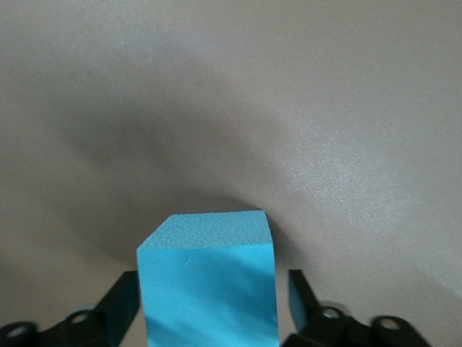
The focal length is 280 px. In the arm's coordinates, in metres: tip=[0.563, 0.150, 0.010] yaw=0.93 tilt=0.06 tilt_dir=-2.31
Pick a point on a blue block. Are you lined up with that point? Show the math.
Blue block: pixel (206, 264)
Spot straight below the gripper: (214, 276)
Gap right in the picture: about 0.003 m
Gap up in the picture: about 0.028 m
Picture right, in the arm's axes = (cos(yaw), sin(yaw)) = (cos(0.93), sin(0.93)) = (0.598, 0.802)
Picture up, in the arm's axes = (-sin(yaw), cos(yaw)) = (-0.802, 0.598)
Move = gap right * picture right + gap up * picture up = 0.003 * (0.598, 0.802) + 0.028 * (-0.802, 0.598) = (-0.021, 0.019) m
New position = tip + move = (0.563, 0.150) + (-0.021, 0.019) = (0.542, 0.169) m
Length of the move = sqrt((-0.021)^2 + 0.019^2) = 0.028 m
Lined up (within 0.02 m)? 0.028 >= 0.02, so no
